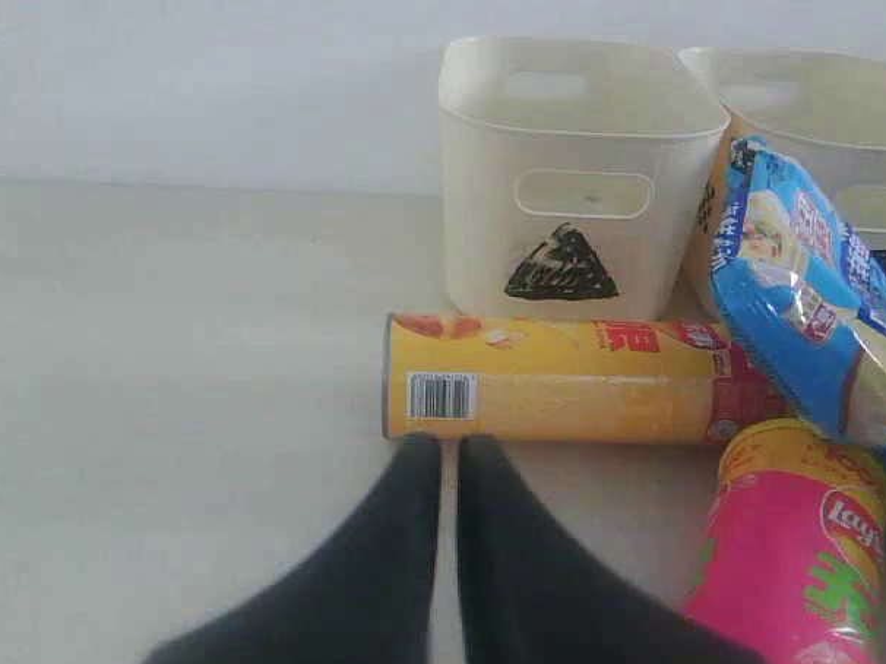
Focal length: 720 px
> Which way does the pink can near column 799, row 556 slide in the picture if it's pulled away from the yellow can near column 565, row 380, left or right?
Right
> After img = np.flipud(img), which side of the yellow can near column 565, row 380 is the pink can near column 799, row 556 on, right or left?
Right
